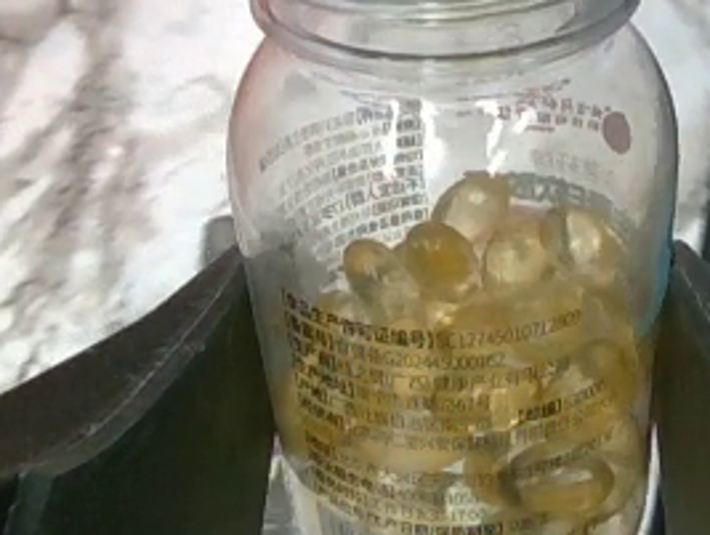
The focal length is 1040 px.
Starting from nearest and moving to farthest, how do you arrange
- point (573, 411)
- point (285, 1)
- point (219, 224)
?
1. point (285, 1)
2. point (573, 411)
3. point (219, 224)

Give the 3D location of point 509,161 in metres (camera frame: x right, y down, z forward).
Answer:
(0.014, -0.010, 0.096)

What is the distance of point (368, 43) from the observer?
0.292ft

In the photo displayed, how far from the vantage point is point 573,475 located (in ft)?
0.391

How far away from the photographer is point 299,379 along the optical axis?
0.393 ft

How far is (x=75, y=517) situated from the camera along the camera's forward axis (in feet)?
0.278

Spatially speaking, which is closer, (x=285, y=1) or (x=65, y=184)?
(x=285, y=1)

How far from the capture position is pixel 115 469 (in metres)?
0.091

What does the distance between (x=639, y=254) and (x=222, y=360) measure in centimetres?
4.7

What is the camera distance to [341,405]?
0.117 meters

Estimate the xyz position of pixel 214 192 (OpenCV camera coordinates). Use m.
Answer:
(-0.057, -0.032, 0.444)

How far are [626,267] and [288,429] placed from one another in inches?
1.85

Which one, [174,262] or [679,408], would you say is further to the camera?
[174,262]

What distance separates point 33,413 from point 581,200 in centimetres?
5.2

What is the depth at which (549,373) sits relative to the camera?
109 millimetres

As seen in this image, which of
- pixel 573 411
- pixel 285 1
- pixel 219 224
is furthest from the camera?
pixel 219 224

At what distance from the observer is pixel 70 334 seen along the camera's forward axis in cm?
41.6

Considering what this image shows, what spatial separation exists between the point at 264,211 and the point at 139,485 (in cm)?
2.9

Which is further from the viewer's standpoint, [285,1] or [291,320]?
[291,320]

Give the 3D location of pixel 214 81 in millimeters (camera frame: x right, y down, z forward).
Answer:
(-62, -83, 469)

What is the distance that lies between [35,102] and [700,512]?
0.409m

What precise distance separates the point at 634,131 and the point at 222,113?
1.228 ft

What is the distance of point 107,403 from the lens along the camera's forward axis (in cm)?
9.6
